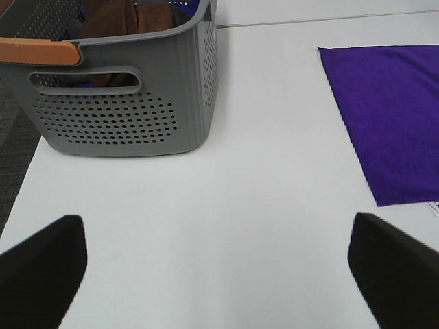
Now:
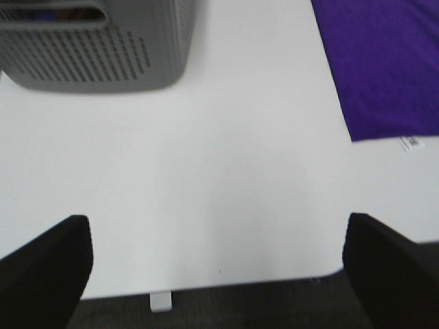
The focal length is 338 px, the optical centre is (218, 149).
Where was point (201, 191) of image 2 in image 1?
[222, 252]
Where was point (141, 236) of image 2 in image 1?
[159, 299]
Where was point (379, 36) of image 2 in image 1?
[395, 105]
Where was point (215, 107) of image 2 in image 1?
[237, 169]
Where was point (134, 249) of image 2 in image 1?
[152, 313]
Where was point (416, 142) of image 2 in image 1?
out of view
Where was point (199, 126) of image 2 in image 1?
[221, 187]
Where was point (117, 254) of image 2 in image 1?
[134, 318]
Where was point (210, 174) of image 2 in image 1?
[232, 234]
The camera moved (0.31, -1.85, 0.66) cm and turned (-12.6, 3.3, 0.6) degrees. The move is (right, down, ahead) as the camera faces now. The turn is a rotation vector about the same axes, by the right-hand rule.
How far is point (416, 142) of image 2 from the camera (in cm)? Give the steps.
Match in image 1: out of view, so can't triangulate
Depth ≈ 40.4 cm
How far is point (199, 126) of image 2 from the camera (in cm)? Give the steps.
Match in image 1: (221, 187)
Lens distortion: small
With the camera's turn undone = (221, 187) rotated by (12.6, -3.3, -0.6) degrees = (201, 112)
Shift in y = 112 - 126 = -14 px
Pixels from centre = 112 - 149 = -37 px
Depth = (focal length · move down - pixels from centre · move ahead) / shift = (338 · (-1.85) - (-37) · 0.66) / (-14) = (-625.3 - (-24.42)) / (-14) = -600.88 / (-14) = 42.9 cm
